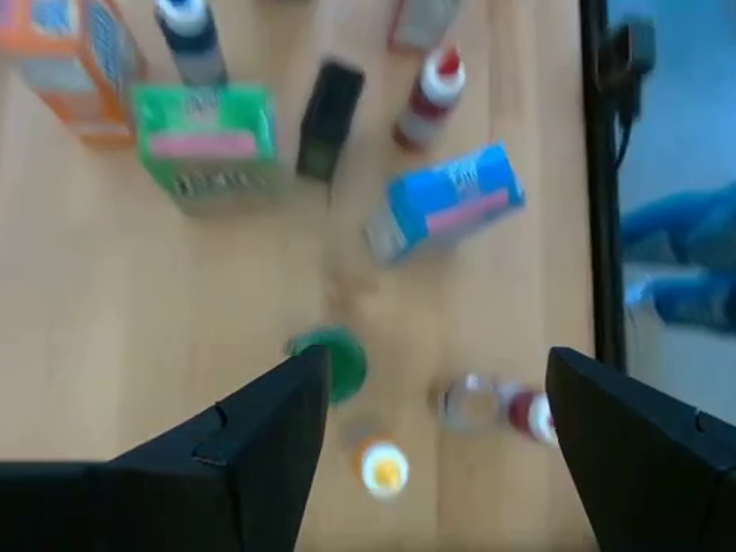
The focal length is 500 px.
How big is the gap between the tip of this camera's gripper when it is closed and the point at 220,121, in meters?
0.212

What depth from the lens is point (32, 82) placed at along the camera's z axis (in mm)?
292

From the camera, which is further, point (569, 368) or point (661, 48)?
point (661, 48)

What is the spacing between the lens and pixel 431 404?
0.390 m

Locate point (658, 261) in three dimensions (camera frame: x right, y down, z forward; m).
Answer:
(0.623, -0.031, 1.030)

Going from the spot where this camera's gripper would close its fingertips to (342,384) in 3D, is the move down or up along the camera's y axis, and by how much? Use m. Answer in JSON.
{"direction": "down", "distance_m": 0.040}

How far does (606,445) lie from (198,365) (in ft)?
1.095

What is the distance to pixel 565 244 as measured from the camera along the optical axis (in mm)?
430

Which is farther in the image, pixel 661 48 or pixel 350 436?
pixel 661 48

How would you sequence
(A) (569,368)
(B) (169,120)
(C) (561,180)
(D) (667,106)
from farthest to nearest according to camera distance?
(D) (667,106)
(C) (561,180)
(B) (169,120)
(A) (569,368)

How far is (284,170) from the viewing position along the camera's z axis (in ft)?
1.311

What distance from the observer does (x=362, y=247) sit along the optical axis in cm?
40.0

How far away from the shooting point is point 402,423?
1.261 feet

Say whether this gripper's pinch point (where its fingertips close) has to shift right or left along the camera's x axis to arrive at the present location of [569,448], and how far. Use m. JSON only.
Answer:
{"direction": "right", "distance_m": 0.023}

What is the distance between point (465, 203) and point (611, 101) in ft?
0.837

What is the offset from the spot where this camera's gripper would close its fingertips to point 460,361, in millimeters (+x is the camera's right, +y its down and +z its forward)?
(60, 49, 291)

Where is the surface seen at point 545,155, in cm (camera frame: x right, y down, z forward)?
(15.9, -10.8, 43.9)

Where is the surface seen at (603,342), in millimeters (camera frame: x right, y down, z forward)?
(204, 58, 420)

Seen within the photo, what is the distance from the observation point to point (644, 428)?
6.9 centimetres

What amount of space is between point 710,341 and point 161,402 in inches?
59.24

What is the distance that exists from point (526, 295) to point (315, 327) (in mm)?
180

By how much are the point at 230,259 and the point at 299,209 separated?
0.217 ft

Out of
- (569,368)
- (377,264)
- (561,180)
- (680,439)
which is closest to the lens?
(680,439)

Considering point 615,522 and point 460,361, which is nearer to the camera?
point 615,522

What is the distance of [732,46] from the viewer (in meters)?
1.532

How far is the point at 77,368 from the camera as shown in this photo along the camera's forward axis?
0.355 meters

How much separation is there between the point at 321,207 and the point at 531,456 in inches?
10.40
